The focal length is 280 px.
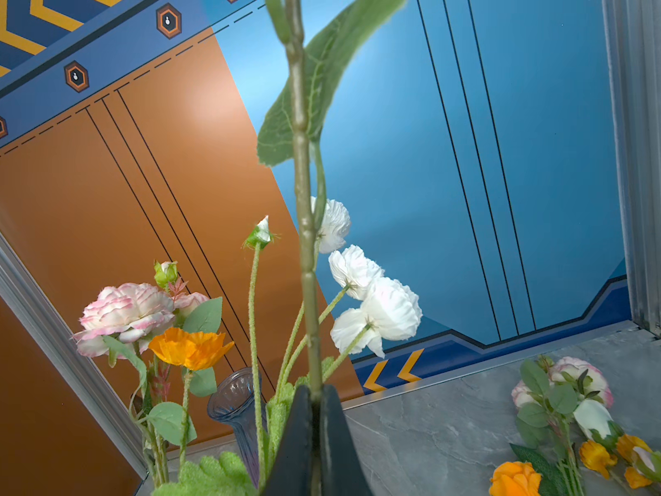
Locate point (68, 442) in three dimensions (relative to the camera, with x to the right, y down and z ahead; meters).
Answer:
(-0.588, 0.407, 0.603)

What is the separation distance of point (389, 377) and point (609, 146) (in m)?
0.588

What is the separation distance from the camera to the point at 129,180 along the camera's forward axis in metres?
0.524

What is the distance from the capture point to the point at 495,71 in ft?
1.531

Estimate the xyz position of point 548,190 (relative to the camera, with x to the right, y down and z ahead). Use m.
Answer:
(0.398, -0.099, 0.530)

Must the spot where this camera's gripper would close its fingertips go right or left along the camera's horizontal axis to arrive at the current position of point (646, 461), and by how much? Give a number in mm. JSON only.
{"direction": "right", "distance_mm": 376}

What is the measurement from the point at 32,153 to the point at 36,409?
0.498m

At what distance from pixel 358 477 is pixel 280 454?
0.061 feet

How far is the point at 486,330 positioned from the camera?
625 millimetres

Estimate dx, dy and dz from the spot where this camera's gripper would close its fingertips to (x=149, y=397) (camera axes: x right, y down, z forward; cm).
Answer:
(-14.4, 6.8, 13.1)

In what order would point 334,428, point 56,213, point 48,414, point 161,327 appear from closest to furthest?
point 334,428, point 161,327, point 56,213, point 48,414

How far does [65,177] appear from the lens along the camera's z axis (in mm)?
522

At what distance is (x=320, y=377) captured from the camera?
0.289 feet

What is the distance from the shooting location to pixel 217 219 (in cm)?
55.0

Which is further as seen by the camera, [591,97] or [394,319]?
[591,97]

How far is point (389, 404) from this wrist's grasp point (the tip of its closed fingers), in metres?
0.593

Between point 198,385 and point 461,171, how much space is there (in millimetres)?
513

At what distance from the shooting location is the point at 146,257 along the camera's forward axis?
576 mm

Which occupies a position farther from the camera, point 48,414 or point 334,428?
point 48,414

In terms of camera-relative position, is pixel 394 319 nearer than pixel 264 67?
Yes

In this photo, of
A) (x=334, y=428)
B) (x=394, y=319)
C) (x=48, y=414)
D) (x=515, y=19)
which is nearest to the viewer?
(x=334, y=428)

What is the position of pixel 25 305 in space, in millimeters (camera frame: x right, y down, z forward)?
(-669, 117, 577)

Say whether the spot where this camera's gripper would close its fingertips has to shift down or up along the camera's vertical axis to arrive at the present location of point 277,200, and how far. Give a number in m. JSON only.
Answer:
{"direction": "up", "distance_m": 0.135}

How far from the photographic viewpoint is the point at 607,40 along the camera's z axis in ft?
1.483

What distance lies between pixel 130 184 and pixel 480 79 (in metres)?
0.664

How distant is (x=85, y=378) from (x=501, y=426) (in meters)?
0.894

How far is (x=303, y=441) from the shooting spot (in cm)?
7.0
